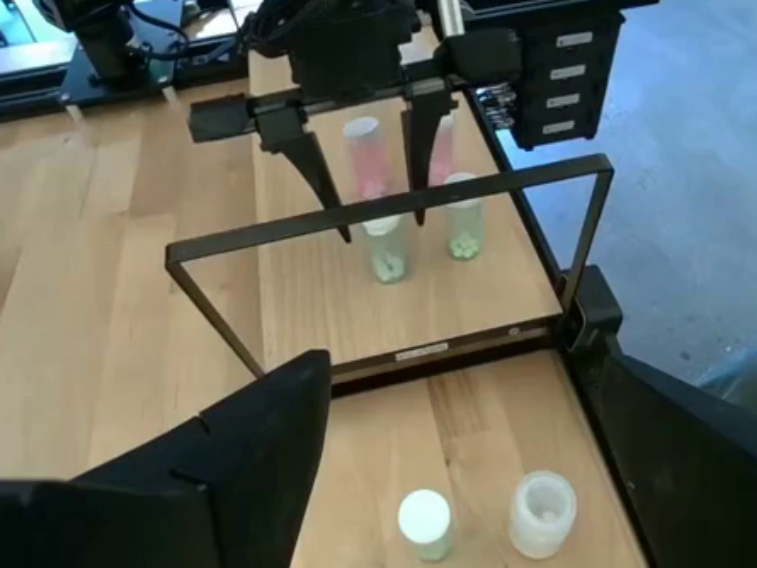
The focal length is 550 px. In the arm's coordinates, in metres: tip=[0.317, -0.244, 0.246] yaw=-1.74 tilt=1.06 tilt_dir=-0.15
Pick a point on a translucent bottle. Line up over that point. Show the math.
Translucent bottle: pixel (388, 249)
Spot straight below the gripper: below the image
Gap right in the image ≈ -0.040 m
Gap up in the image ≈ 0.223 m
Image right, in the arm's axes = (cos(yaw), sin(yaw)) = (cos(-1.74), sin(-1.74)) = (-0.168, -0.986)
Image up, in the arm's axes = (-sin(yaw), cos(yaw)) = (0.986, -0.168)
Move = gap right × image right + gap up × image up = -0.040 × (-0.168, -0.986) + 0.223 × (0.986, -0.168) = (0.227, 0.002) m
Goal = tip + move = (0.317, -0.244) + (0.227, 0.002) = (0.544, -0.242) m
Distance to move = √(0.227² + 0.002²) = 0.227 m
Lined up to begin with (within 0.02 m)? 0.227 ≥ 0.02, so no
